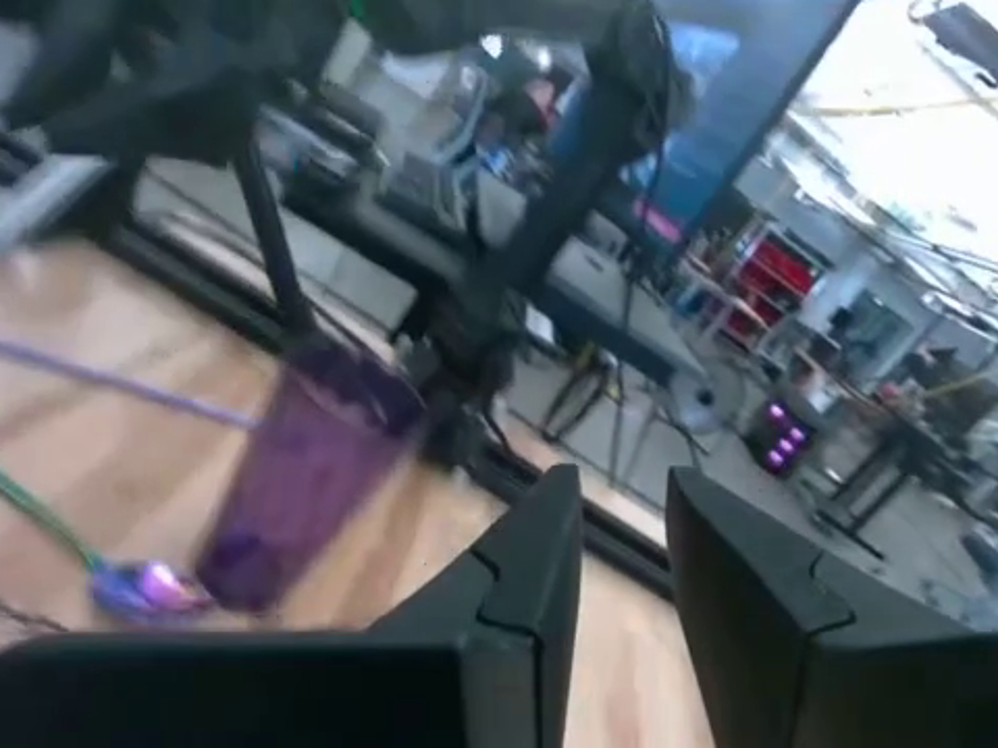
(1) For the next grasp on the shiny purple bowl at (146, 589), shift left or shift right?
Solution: Looks like left.
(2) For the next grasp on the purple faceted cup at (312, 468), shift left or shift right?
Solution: Looks like left.
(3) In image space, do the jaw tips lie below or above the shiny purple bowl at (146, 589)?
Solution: In the 2D image, the jaw tips are above the shiny purple bowl at (146, 589).
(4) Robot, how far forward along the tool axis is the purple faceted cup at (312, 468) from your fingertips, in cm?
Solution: Estimated 21.9 centimeters.
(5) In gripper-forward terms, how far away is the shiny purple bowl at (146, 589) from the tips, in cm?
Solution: Still 20.5 centimeters.
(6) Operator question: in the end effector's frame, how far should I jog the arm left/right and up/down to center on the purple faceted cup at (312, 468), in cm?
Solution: Move 14.1 centimeters left and 11.4 centimeters down.
